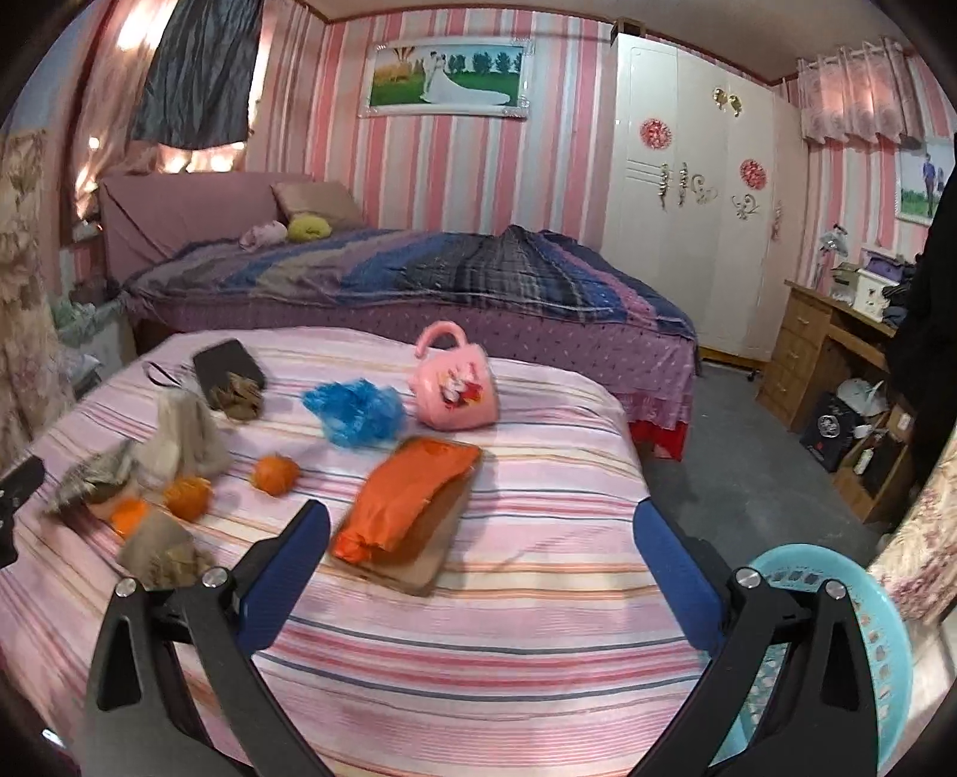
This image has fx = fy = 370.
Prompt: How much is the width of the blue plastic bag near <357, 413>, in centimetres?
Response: Around 7.4 centimetres across.

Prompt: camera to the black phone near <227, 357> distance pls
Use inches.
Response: Close to 16.0 inches.

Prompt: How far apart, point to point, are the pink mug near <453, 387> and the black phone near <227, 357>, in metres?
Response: They're about 0.326 metres apart.

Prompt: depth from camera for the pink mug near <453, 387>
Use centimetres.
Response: Close to 32.2 centimetres.

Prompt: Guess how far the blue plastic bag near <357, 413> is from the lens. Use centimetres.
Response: Approximately 29.7 centimetres.

